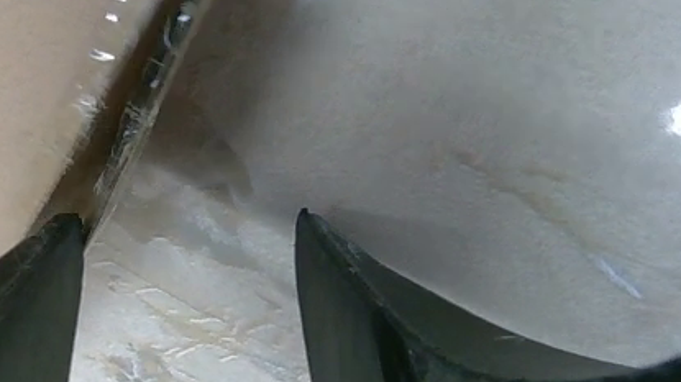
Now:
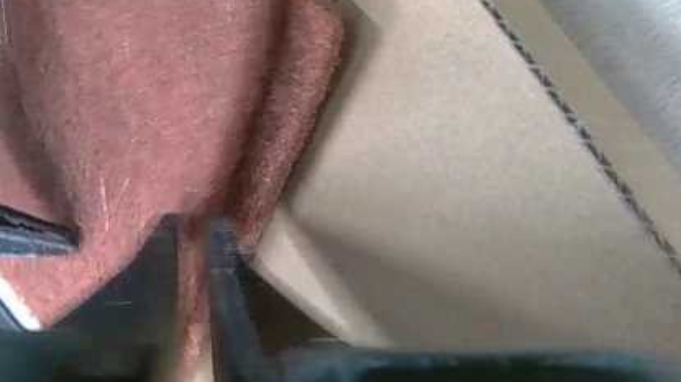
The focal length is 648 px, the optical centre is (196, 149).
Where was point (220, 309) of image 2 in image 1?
on the gripper
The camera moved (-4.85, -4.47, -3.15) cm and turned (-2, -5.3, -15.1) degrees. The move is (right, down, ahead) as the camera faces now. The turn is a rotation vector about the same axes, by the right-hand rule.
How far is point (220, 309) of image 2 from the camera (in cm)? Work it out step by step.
Match in image 1: it moves with the camera, so can't triangulate
Depth by eye ≈ 9.0 cm
